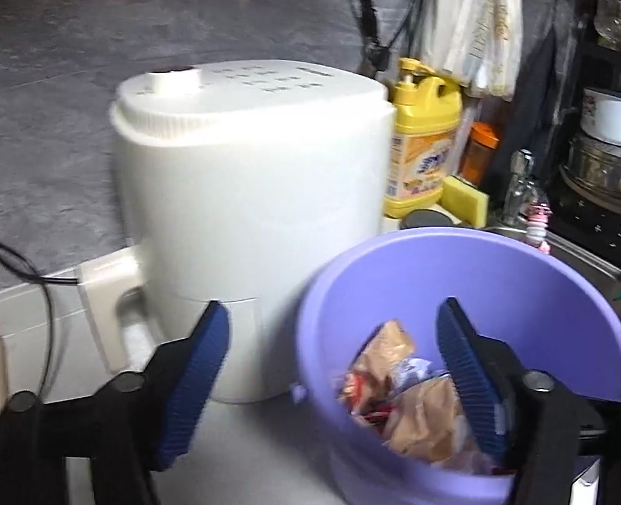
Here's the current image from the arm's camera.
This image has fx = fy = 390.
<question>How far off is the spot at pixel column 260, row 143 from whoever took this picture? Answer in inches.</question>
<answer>8.0 in.</answer>
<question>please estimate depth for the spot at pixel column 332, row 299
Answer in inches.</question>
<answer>8.9 in.</answer>
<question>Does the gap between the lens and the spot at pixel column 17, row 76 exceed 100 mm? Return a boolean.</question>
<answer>True</answer>
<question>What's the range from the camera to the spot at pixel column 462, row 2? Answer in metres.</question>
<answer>0.449 m.</answer>
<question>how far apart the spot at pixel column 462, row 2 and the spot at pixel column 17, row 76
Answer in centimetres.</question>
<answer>57.2 cm.</answer>
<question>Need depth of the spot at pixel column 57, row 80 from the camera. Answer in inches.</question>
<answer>11.4 in.</answer>
